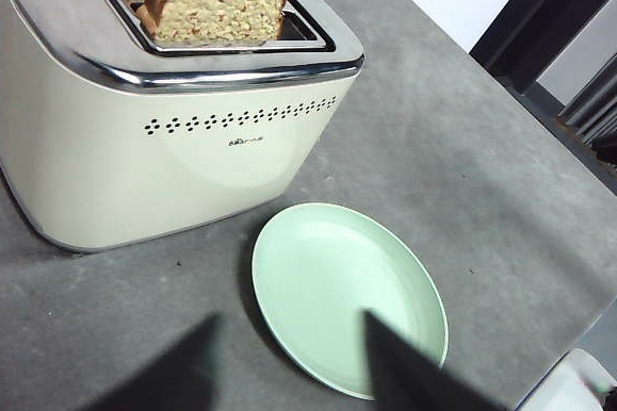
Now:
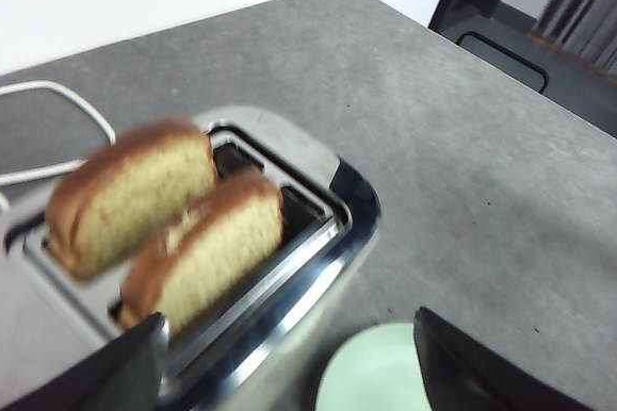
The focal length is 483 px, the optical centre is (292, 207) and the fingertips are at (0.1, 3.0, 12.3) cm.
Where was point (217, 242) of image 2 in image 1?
out of view
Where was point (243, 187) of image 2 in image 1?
out of view
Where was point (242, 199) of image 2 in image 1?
out of view
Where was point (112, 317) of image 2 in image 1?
[132, 9]
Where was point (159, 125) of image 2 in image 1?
out of view
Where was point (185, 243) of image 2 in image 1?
out of view
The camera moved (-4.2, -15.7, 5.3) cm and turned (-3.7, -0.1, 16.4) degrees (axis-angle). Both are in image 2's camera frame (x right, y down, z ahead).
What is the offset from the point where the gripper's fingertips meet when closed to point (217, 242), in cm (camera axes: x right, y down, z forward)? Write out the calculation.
Match in image 1: out of view, so can't triangulate
Depth ≈ 23.4 cm
Right of the camera = (x − centre x) × depth / focal length = (217 − 292) × 23.4 / 483 = -3.6 cm
Down from the camera = (y − centre y) × depth / focal length = (242 − 207) × 23.4 / 483 = 1.7 cm
Offset = (right, down, depth) − fingertips = (-3.6, 1.7, 23.4) − (0.1, 3.0, 12.3) = (-3.7, -1.3, 11.1) cm
If I closed now, would that point be between the fingertips? no
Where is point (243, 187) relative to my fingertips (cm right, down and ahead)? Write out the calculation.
Match in image 1: out of view, so can't triangulate
Depth ≈ 24.7 cm
Right of the camera = (x − centre x) × depth / focal length = (243 − 292) × 24.7 / 483 = -2.5 cm
Down from the camera = (y − centre y) × depth / focal length = (187 − 207) × 24.7 / 483 = -1.0 cm
Offset = (right, down, depth) − fingertips = (-2.5, -1.0, 24.7) − (0.1, 3.0, 12.3) = (-2.6, -4.0, 12.4) cm
If I closed now, would that point be between the fingertips? no
